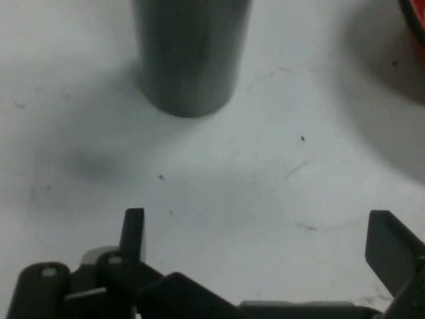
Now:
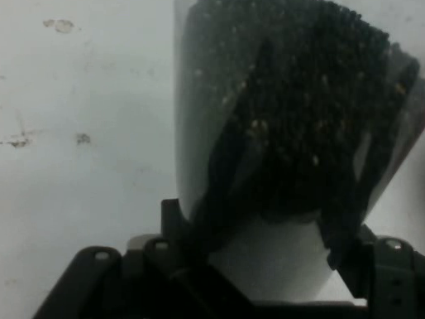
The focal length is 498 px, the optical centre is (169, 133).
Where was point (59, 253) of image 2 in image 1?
[74, 71]
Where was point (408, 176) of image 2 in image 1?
[337, 28]
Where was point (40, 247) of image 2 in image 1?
[60, 66]
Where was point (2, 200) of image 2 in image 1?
[32, 33]
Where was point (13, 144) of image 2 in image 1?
out of view
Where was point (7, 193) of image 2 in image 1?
[35, 28]
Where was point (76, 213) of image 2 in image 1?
[86, 45]
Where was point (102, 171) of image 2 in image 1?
[106, 16]
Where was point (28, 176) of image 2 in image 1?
[50, 17]
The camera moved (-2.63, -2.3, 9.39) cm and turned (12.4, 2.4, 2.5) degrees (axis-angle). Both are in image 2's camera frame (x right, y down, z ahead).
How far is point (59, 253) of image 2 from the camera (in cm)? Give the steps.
Match in image 1: (74, 71)
Lens distortion: small
Without the rotation = (74, 71) rotated by (-12.4, -2.4, -2.5) degrees = (52, 184)
Parallax in y = 184 − 253 = -69 px
Pixels from centre = 184 − 133 = 51 px
Depth = (focal length × move down − pixels from centre × move ahead) / parallax = (498 × (-2.3) − 51 × 9.39) / (-69) = (-1145.4 − 478.89) / (-69) = -1624.29 / (-69) = 23.5 cm
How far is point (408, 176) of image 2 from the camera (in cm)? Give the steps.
Match in image 1: (337, 28)
Lens distortion: small
Without the rotation = (337, 28) rotated by (-12.4, -2.4, -2.5) degrees = (308, 131)
Parallax in x = 308 − 408 = -100 px
Pixels from centre = 308 − 169 = 139 px
Depth = (focal length × move right − pixels from centre × move ahead) / parallax = (498 × (-2.63) − 139 × 9.39) / (-100) = (-1309.74 − 1305.21) / (-100) = -2614.95 / (-100) = 26.1 cm
